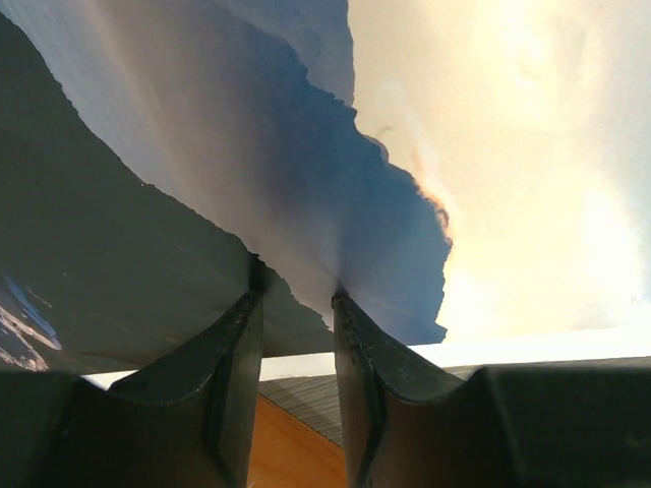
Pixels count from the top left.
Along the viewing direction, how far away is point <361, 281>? 0.145m.
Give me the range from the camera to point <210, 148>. Approximately 0.112m.
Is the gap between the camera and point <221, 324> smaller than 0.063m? no
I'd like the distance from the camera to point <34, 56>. The camera is 0.096m from point <34, 56>.
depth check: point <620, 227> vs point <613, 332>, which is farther That's point <613, 332>.
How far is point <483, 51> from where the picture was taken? The camera is 0.093m from point <483, 51>.
